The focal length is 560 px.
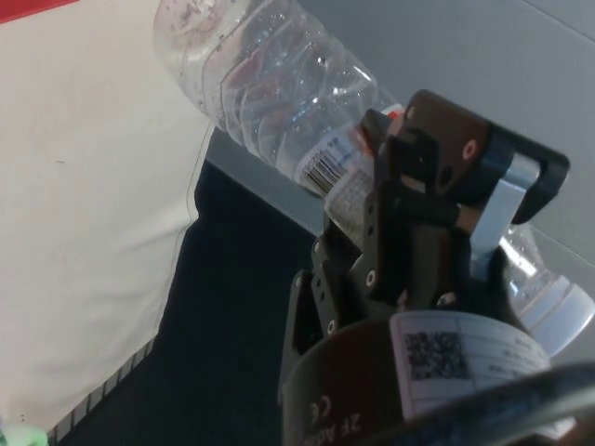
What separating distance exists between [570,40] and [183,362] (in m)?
0.973

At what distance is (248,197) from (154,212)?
693 mm

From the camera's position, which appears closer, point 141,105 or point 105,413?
point 141,105

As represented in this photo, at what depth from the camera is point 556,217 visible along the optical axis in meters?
1.215

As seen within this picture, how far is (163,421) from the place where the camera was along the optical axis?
1154 mm

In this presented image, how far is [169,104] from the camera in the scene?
2.155ft

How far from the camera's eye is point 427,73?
117.7 centimetres

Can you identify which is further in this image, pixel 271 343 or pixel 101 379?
pixel 271 343

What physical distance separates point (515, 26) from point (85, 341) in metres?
0.914

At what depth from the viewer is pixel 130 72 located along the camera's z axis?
558 millimetres

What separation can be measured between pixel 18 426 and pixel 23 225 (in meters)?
0.342

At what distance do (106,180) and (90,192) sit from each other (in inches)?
0.94

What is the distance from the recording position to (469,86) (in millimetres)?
1143

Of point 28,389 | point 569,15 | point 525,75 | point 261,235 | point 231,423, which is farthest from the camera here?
point 261,235

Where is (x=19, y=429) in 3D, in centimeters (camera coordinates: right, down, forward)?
(-37.0, 25.9, 75.3)

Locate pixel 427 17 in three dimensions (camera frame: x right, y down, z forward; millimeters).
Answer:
(249, -422, 1109)

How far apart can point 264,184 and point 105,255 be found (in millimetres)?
785

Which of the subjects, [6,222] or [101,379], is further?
[101,379]

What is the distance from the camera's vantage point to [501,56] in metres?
1.077

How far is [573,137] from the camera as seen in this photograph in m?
1.095

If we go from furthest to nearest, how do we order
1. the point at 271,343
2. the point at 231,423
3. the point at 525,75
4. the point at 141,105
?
the point at 271,343 → the point at 231,423 → the point at 525,75 → the point at 141,105

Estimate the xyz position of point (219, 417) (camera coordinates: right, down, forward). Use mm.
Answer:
(-165, 383, 1181)

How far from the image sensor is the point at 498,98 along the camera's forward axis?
1124 mm
